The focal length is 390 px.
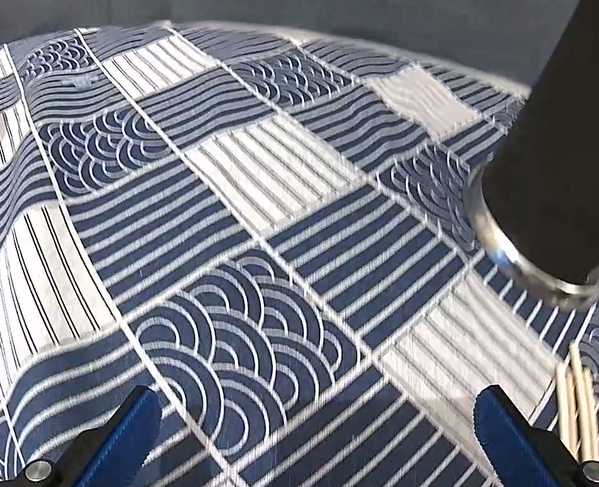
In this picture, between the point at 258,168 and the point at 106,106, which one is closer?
the point at 258,168

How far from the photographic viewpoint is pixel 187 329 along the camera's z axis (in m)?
0.153

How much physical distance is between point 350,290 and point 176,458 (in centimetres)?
10.3

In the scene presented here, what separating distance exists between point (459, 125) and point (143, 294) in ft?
0.802

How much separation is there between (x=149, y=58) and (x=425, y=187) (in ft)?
0.772

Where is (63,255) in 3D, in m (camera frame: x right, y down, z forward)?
(-0.114, 0.003, 0.163)

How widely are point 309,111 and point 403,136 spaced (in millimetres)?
64

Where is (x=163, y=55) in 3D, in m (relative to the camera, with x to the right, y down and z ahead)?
(-0.112, -0.156, 0.279)

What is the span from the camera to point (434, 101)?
0.282 metres

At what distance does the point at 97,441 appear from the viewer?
0.245 ft

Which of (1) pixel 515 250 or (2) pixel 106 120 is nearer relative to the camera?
(1) pixel 515 250

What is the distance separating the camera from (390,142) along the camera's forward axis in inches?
9.44

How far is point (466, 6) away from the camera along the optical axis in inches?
10.74

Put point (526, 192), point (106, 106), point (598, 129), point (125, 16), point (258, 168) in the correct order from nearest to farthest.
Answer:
point (598, 129)
point (526, 192)
point (258, 168)
point (106, 106)
point (125, 16)

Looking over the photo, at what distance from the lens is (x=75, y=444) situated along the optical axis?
0.072 m

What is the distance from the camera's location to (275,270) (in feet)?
0.573

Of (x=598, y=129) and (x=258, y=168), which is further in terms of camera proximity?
(x=258, y=168)

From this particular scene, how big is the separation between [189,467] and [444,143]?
0.242 m

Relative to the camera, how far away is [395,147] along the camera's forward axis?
0.781ft

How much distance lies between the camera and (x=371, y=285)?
0.176 metres

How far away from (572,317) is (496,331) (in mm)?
61

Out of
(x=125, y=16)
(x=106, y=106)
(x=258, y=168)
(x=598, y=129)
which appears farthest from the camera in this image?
(x=125, y=16)

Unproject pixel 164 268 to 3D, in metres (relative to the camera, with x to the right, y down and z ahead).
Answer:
(-0.061, 0.011, 0.168)
